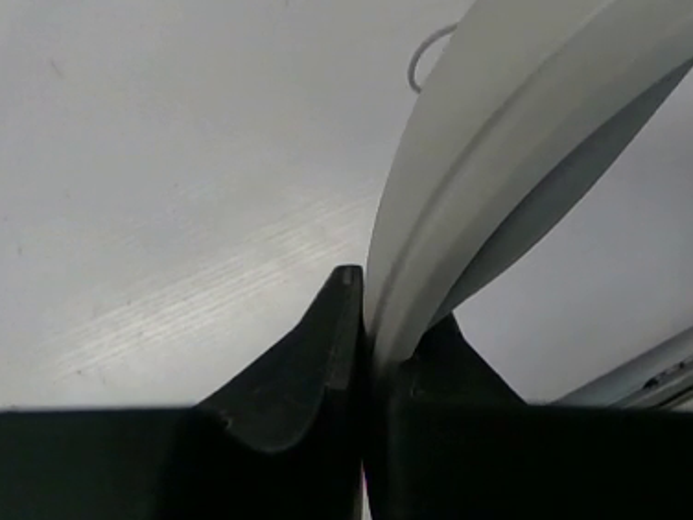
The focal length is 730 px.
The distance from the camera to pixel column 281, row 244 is 53.1 centimeters.
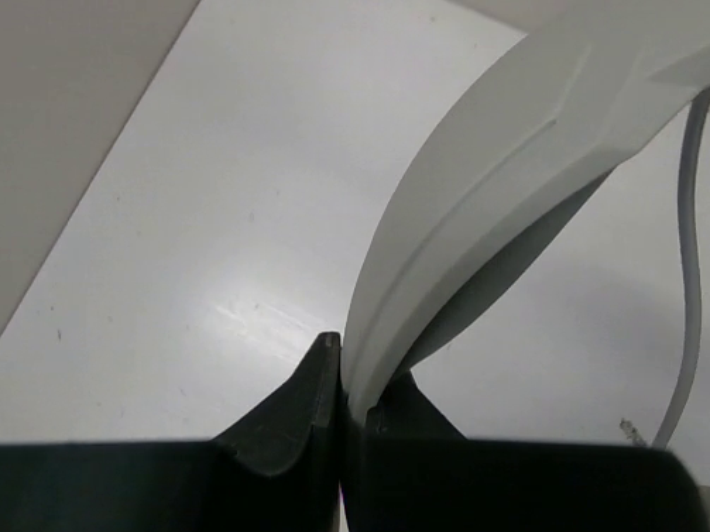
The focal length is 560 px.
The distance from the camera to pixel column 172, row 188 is 52.9 centimeters.
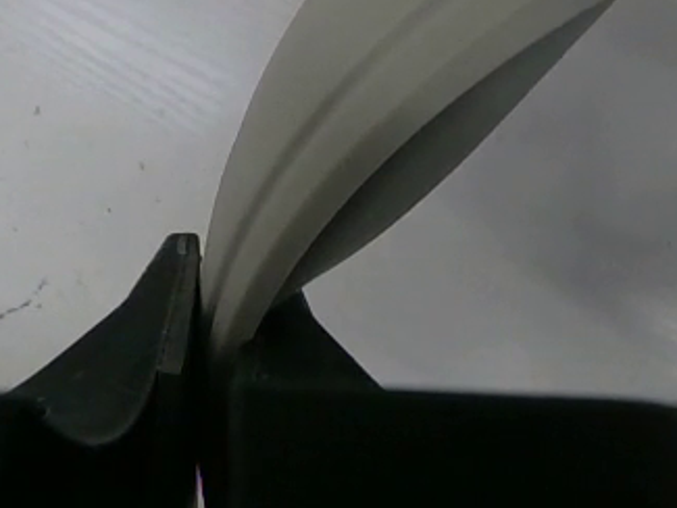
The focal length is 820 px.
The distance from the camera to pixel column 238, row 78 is 31.9 centimeters.
